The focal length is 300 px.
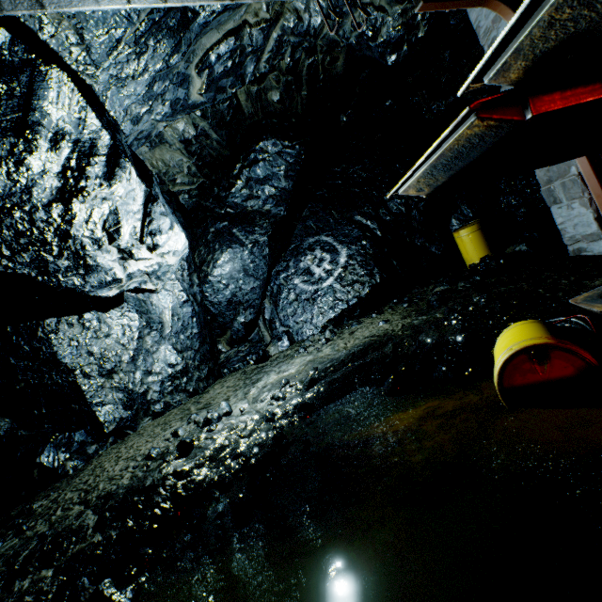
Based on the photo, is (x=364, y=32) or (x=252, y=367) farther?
(x=252, y=367)

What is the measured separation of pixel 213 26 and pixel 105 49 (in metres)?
1.84

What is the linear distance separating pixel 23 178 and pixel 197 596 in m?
3.84

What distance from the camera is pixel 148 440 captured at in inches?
211

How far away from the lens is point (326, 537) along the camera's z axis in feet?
7.64

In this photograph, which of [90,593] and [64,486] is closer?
[90,593]

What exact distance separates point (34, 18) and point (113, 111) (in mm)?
1430

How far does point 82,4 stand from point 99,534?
485 cm

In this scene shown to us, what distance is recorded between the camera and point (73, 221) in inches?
133

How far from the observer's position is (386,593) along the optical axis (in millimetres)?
1769

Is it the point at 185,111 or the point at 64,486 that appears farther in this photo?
the point at 185,111

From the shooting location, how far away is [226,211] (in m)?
9.23

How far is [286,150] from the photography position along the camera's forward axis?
8.73 m

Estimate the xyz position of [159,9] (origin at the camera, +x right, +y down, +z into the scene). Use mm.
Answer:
(-1750, -3599, 3721)

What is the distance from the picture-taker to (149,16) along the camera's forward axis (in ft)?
12.1

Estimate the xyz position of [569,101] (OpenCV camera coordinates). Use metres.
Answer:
(1.61, -1.20, 1.80)

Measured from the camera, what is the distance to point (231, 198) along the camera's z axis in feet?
30.6

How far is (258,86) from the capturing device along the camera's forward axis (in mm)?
7242

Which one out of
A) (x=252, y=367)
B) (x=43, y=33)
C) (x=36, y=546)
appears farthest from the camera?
(x=252, y=367)

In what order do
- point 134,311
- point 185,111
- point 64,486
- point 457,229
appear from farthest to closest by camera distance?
point 457,229 > point 134,311 > point 185,111 > point 64,486

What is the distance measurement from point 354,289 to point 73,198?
6.78 metres

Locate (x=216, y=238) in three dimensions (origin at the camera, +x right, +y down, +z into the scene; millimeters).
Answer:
(-2487, -1848, 8891)

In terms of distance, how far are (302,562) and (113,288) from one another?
4.21 m
